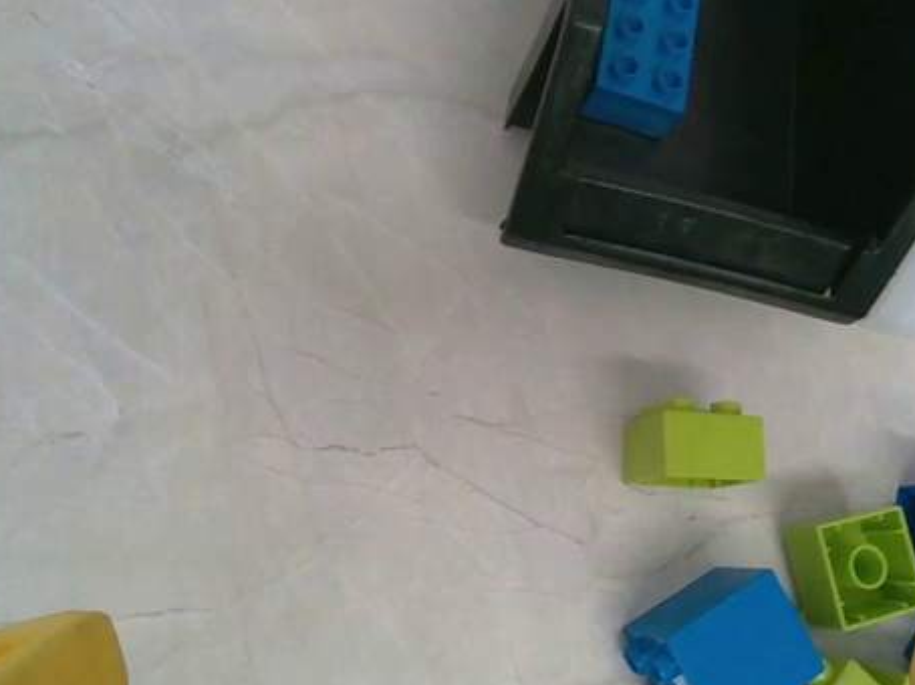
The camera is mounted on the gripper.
Q1. In the camera's view, which way, right or left, should the blue lego seen at column 730, row 633 be pushed to move it away from the gripper?
A) right
B) left
A1. A

Q2. Suppose the image is mirrored across its horizontal midline. Is the black container seen at column 829, row 129 then right or left of centre?
A) left
B) right
A2. B

Q3. If the gripper swept sideways toward the blue lego seen at column 730, row 633, which of its sides, left or right, would the gripper reach first, as seen from the camera?
A) right
B) left
A3. B

